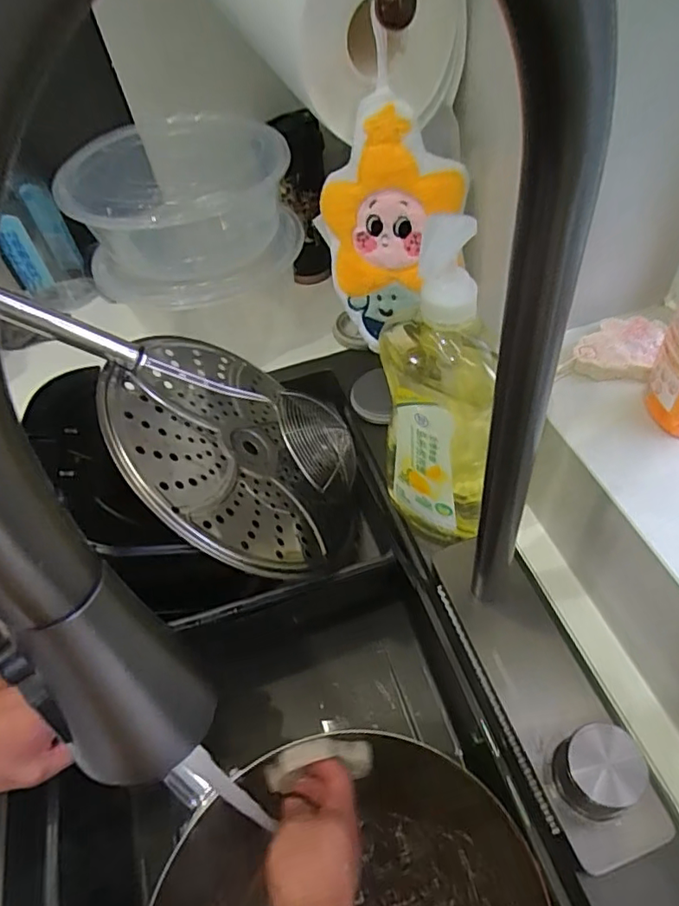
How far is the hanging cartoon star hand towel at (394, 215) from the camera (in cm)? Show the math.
Opposite edges: (457, 160), (366, 343)
True span ≈ 16.4 cm
Span in pixels = √((457 − 366)² + (343 − 160)²) = 204 px
Focal length ≈ 550 px
Depth = focal length × true span ÷ span in pixels = 550 × 16.4 ÷ 204 = 44.2 cm
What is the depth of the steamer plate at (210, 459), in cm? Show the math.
Opposite edges: (108, 363), (338, 566)
True span ≈ 29.4 cm
Span in pixels = √((338 − 108)² + (566 − 363)²) = 307 px
Depth = focal length × true span ÷ span in pixels = 550 × 29.4 ÷ 307 = 52.7 cm
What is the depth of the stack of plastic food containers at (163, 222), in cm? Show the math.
Opposite edges: (60, 210), (293, 212)
True span ≈ 24.8 cm
Span in pixels = √((293 − 60)² + (212 − 210)²) = 233 px
Depth = focal length × true span ÷ span in pixels = 550 × 24.8 ÷ 233 = 58.5 cm
